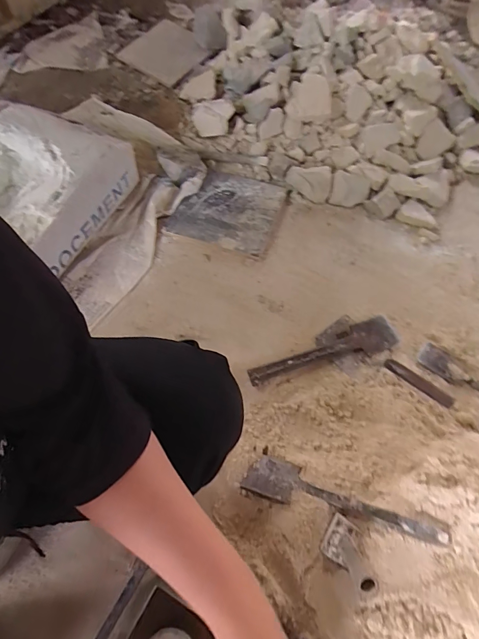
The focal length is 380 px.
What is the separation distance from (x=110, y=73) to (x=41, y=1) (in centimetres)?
39.3

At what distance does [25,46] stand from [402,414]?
4.896 feet

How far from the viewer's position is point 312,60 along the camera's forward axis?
1.092 metres

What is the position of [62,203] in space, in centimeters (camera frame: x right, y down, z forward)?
(-37.1, -24.4, 80.0)

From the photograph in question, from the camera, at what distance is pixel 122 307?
2.761 feet

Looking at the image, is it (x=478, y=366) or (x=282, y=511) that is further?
(x=478, y=366)

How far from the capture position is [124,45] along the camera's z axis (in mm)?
1243

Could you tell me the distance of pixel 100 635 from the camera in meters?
0.570

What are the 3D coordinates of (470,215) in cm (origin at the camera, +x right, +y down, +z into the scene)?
(63.0, -28.5, 104.2)

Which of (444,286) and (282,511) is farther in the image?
(444,286)

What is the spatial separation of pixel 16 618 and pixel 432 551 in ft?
2.079

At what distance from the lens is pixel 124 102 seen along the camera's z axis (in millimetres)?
1098

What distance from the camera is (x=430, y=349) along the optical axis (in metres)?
0.801

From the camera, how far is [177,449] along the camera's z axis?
0.381m

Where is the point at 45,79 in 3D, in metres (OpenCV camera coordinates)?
(-0.593, -0.733, 1.162)

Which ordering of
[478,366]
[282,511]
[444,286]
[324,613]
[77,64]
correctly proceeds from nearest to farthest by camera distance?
1. [324,613]
2. [282,511]
3. [478,366]
4. [444,286]
5. [77,64]

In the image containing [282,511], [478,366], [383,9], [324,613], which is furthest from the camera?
[383,9]

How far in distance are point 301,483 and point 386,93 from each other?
109.4 cm

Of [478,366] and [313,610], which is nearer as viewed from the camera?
[313,610]

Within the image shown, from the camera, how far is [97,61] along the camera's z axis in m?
1.169

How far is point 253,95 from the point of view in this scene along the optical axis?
110.0cm

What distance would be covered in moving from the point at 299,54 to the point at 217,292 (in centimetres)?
76.1

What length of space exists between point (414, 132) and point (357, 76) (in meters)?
0.228
